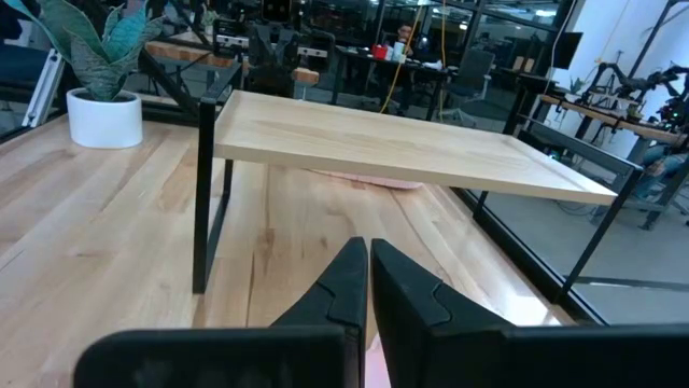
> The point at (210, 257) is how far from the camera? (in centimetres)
34.8 cm
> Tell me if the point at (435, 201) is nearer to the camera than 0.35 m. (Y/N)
N
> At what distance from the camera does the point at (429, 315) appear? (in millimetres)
61 mm
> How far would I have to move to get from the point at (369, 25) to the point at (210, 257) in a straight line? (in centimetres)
452.3 cm
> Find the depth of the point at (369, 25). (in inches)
169.7 in
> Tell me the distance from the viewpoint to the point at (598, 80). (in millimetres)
3363 mm
